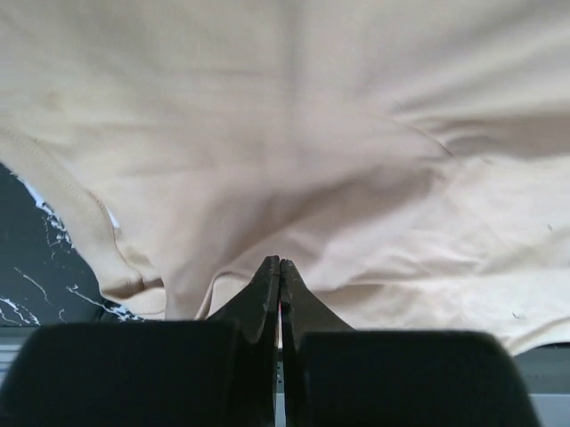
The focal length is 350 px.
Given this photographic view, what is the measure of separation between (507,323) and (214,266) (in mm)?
267

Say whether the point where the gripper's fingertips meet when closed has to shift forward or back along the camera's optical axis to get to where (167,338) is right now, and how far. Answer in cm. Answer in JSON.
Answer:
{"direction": "back", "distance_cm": 11.5}

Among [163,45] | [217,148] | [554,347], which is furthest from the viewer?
[554,347]

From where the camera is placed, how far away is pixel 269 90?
0.16 meters

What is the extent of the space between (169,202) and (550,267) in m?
0.27

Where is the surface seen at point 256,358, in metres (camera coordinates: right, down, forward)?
(-0.004, 0.019, 0.045)

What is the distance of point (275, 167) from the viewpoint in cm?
19.1

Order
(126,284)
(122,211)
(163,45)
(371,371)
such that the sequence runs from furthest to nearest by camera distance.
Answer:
(126,284), (122,211), (163,45), (371,371)

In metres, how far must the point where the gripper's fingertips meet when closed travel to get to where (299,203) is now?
0.06

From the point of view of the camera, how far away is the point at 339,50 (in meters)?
0.15

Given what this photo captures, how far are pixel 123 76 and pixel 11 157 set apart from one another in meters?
0.09

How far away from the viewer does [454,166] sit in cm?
18.8

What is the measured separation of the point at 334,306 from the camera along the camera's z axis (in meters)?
0.26

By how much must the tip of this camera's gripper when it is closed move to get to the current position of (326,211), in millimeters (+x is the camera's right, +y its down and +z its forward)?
(25, -23, 54)

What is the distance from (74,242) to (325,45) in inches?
8.03

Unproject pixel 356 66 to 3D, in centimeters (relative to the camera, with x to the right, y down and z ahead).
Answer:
(3.1, -6.6, 15.1)

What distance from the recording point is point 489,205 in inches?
8.24

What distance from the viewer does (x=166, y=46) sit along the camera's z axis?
14.7cm

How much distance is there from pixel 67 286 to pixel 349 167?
0.24 meters

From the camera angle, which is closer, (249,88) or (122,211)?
(249,88)

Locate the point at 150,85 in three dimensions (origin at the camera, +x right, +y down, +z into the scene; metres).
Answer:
(-0.063, -0.061, 0.160)

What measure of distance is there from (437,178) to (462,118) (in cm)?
3.6

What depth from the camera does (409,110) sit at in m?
0.17

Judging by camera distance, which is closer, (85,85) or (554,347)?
(85,85)

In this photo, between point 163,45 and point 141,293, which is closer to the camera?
point 163,45

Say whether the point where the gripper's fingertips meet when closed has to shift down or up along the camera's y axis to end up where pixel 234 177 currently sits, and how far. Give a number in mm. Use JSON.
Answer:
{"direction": "up", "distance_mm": 41}

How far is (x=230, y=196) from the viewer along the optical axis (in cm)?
20.5
